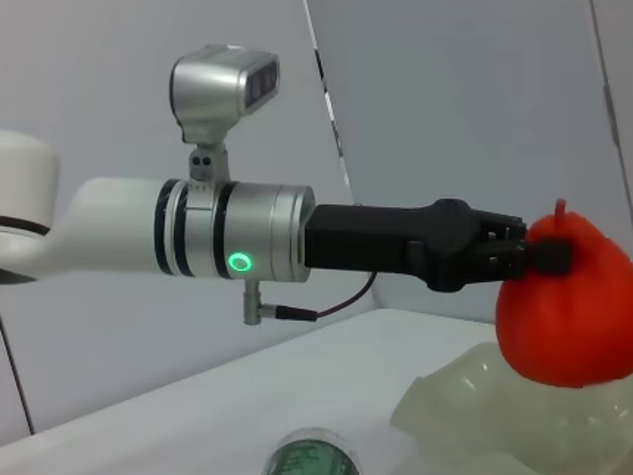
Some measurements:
Input: Estimate the depth separation of point (115, 93) relative to point (557, 184). Answer in cm. A rough figure will do. Format: JSON
Output: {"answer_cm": 16}
Input: dist point (367, 138) to point (167, 294), in cm? A rough figure will do. Format: JSON
Output: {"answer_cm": 27}
Input: What's the depth of point (155, 121) in this frame, in cm? A rough figure will do. Format: JSON
Output: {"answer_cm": 93}
Input: How far off is point (485, 124) from whoever took this picture, in cm? A rough figure will do. Format: JSON
Output: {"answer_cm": 80}
Input: Can you tell how far point (155, 403) is from the camera, in cm? A rough figure will do. Format: JSON
Output: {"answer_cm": 88}
Input: Is point (167, 294) less than 40 centimeters from the camera? Format: JSON
Output: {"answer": false}
Input: how far is it point (557, 184) to point (115, 93)
Answer in cm. A rough figure will do. Format: JSON
Output: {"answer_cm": 45}
